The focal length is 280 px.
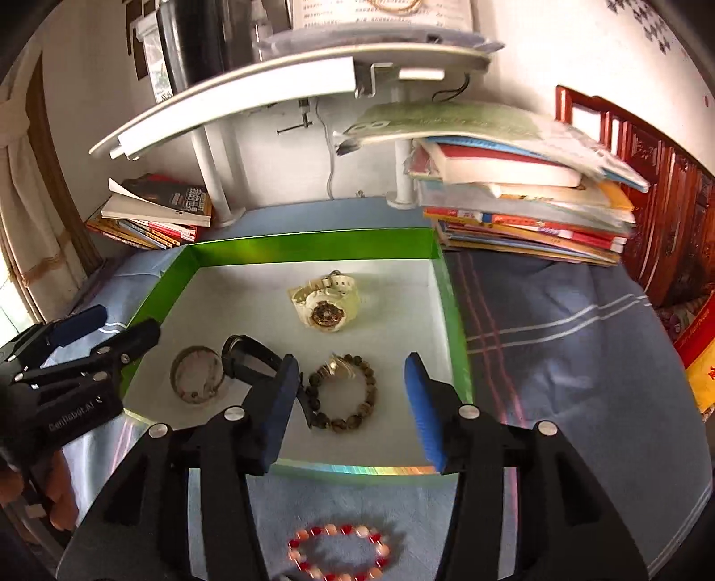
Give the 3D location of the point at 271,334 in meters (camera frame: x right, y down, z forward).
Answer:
(-0.081, 0.044, 0.263)

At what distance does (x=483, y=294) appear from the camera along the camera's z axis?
0.26m

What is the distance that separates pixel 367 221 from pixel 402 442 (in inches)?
13.14

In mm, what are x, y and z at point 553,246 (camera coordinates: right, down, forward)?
(260, -57, 284)

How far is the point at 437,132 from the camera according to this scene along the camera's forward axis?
0.640 ft

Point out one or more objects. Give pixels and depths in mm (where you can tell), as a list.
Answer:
- black watch (248, 360): 238 mm
- dark bead bracelet (342, 398)
- gold brooch (341, 367): 220 mm
- cream watch (324, 302): 239 mm

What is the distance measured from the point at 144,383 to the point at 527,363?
0.35 metres

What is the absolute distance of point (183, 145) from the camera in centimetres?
43.8

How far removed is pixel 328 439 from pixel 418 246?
0.19 metres

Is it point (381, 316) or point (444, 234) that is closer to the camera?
point (381, 316)

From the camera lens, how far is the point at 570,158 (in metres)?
0.16

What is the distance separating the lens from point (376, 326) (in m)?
0.26

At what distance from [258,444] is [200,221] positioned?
1.475ft

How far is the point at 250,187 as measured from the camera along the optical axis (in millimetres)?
519

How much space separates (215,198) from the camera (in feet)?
1.48

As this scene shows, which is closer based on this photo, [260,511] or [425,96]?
[260,511]

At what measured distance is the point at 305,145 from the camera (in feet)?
1.50

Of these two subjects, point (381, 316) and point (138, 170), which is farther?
point (138, 170)
